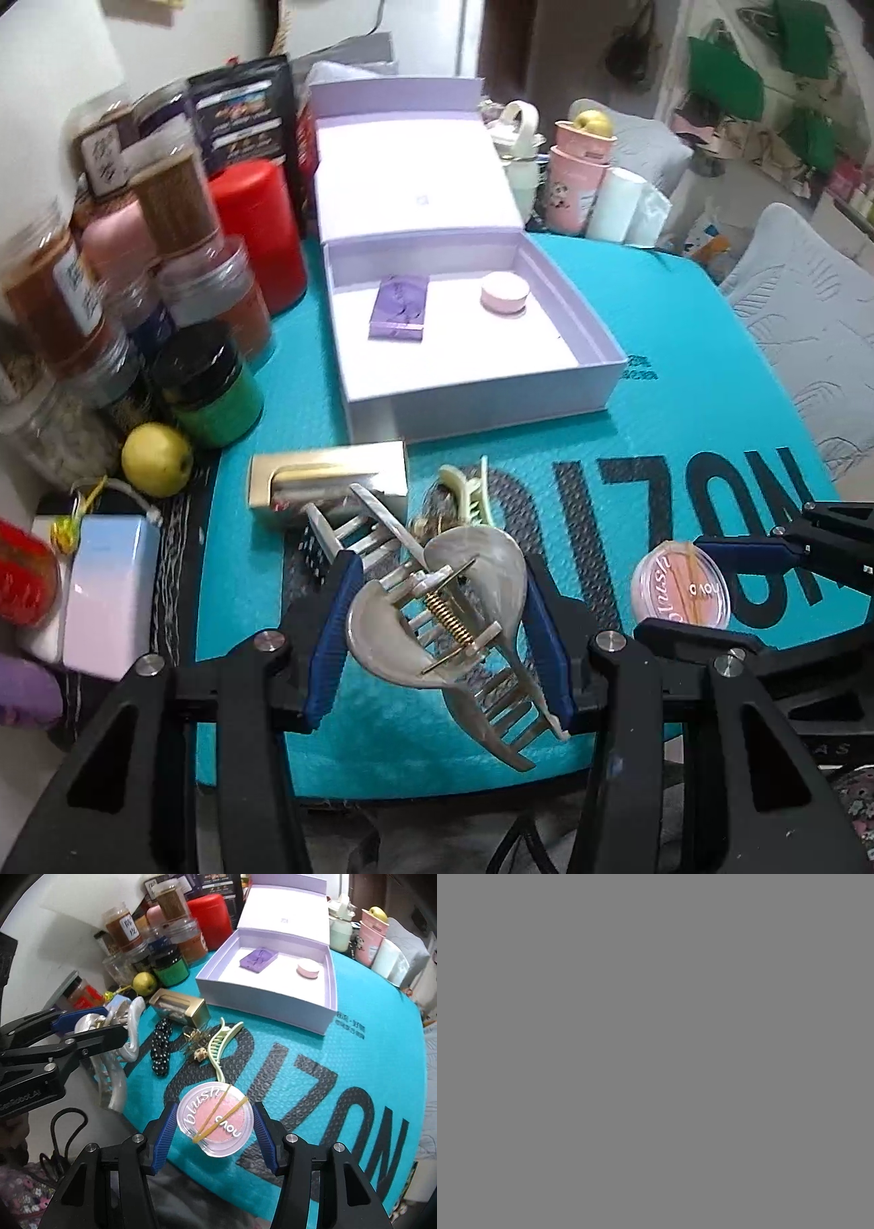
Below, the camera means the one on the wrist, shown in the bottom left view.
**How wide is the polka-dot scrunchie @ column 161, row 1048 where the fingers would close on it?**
About 2.9 centimetres.

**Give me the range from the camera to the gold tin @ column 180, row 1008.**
About 25.0 centimetres.

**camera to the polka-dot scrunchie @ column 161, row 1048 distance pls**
About 25.1 centimetres.

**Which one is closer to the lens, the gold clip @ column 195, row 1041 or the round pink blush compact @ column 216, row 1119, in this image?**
The round pink blush compact.

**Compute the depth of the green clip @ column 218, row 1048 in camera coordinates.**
About 23.2 centimetres.

